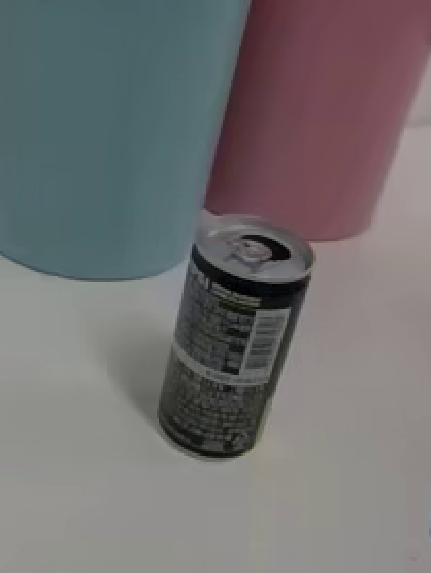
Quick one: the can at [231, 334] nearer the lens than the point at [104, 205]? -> Yep.
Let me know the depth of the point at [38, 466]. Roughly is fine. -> 35 cm from the camera.
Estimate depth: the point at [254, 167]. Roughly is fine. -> Somewhere near 56 cm.
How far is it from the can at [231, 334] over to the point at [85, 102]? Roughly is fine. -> Best guess: 17 cm.
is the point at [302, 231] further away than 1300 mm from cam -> Nope.
